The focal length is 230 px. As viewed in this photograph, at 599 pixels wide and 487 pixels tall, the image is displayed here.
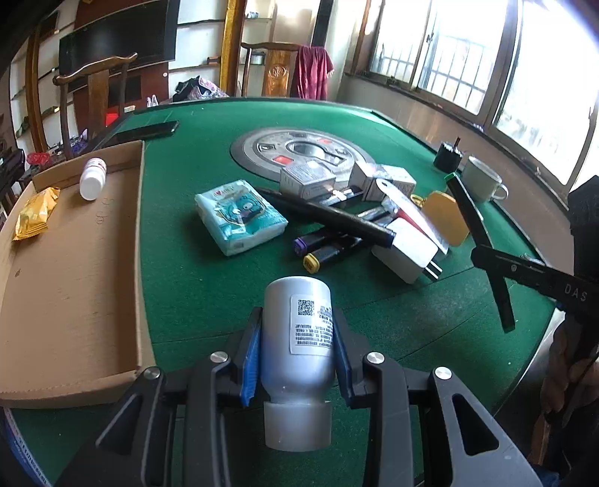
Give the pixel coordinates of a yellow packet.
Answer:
(36, 214)

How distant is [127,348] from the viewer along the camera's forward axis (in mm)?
105

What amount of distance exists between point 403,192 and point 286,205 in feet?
0.487

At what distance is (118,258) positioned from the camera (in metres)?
0.146

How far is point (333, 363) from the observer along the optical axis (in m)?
0.089

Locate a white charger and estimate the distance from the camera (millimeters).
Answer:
(406, 249), 171 millimeters

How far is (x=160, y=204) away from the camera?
0.202m

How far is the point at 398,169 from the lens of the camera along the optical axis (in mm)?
256

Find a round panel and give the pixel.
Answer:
(300, 150)

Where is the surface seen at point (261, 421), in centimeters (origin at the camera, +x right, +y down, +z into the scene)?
(-1.9, 9.0, 9.9)

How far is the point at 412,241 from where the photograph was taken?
0.181 meters

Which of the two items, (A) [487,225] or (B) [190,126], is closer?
(A) [487,225]

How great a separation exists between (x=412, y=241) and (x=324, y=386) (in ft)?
0.478

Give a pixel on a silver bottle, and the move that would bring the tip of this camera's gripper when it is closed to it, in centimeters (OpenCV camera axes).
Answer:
(298, 330), offset (0.1, -0.4, -4.1)

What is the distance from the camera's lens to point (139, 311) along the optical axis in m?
0.097

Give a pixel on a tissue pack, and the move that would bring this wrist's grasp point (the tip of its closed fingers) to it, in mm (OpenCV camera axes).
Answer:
(240, 217), offset (-44, -62, 44)

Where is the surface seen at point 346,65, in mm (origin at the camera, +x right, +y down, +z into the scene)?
(446, -1692, 1538)

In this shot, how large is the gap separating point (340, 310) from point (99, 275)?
0.177 meters

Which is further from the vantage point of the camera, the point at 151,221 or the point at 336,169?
the point at 336,169

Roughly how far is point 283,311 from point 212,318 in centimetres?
6.5

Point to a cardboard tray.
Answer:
[75, 262]

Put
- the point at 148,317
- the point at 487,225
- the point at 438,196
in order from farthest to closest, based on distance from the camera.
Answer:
the point at 487,225, the point at 438,196, the point at 148,317

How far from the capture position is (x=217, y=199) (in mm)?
187
